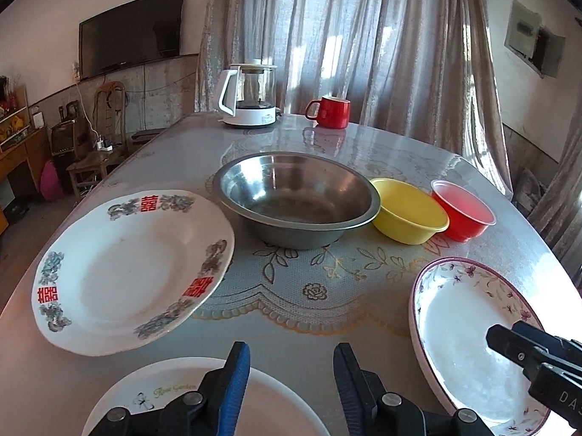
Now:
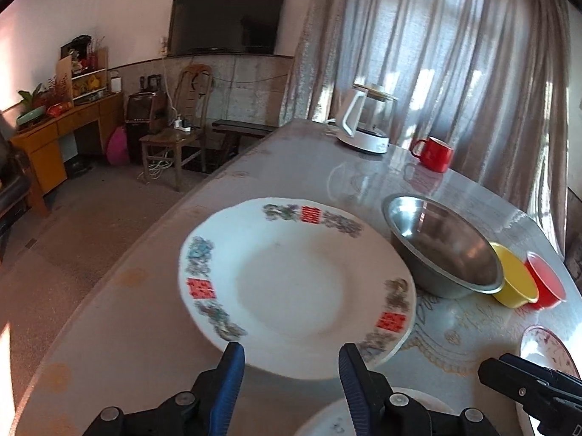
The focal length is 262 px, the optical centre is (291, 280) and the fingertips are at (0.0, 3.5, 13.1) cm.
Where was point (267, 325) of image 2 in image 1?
[99, 314]
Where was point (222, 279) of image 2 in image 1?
[69, 283]
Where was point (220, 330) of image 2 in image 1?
[51, 324]
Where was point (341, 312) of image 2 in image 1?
[165, 288]
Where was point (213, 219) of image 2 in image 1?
[66, 232]
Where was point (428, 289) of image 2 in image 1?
[280, 244]
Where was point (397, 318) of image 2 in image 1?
[204, 282]
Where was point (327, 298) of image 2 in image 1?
[156, 278]
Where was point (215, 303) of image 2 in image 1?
[55, 303]
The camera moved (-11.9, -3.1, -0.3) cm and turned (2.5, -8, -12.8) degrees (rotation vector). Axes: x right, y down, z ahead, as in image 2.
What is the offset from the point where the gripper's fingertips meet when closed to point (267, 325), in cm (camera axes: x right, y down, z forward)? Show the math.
In image 1: (99, 314)
Lens distortion: too large to triangulate
Estimated depth ≈ 19.6 cm
Right of the camera = (x - centre x) * depth / focal length = (267 - 291) * 19.6 / 262 = -1.8 cm
Down from the camera = (y - centre y) * depth / focal length = (325 - 280) * 19.6 / 262 = 3.4 cm
Offset = (right, down, depth) - fingertips = (-1.8, 3.4, 19.6) - (0.0, 3.5, 13.1) = (-1.8, -0.1, 6.5) cm
If I closed now, would that point be between the fingertips? no
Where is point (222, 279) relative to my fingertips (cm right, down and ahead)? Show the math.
In image 1: (69, 283)
Lens distortion: too large to triangulate
Estimated depth ≈ 20.6 cm
Right of the camera = (x - centre x) * depth / focal length = (222 - 291) * 20.6 / 262 = -5.4 cm
Down from the camera = (y - centre y) * depth / focal length = (279 - 280) * 20.6 / 262 = -0.1 cm
Offset = (right, down, depth) - fingertips = (-5.4, -0.1, 20.6) - (0.0, 3.5, 13.1) = (-5.4, -3.6, 7.5) cm
If I closed now, would that point be between the fingertips? no
